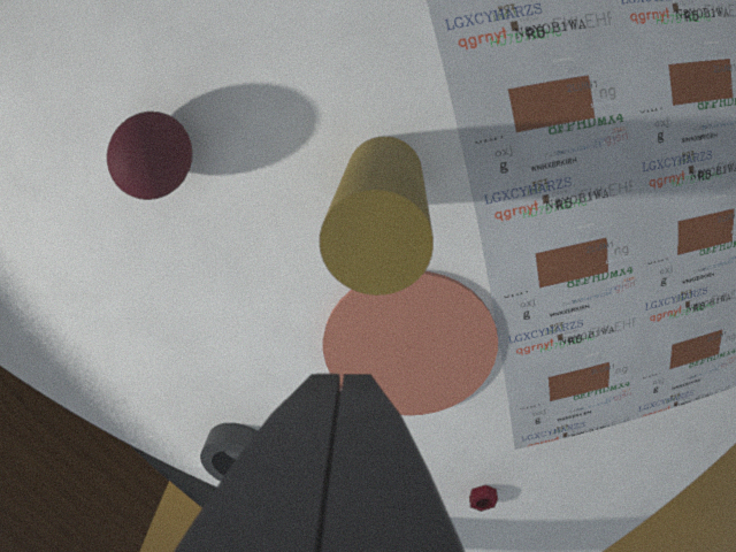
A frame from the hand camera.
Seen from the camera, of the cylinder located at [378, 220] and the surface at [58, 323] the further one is the surface at [58, 323].
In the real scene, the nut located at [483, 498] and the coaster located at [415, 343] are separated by 147 mm, point to point.
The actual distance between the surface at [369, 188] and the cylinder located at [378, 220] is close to 10 mm.
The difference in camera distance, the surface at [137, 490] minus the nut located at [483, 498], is 268 mm.
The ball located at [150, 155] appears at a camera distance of 186 mm.
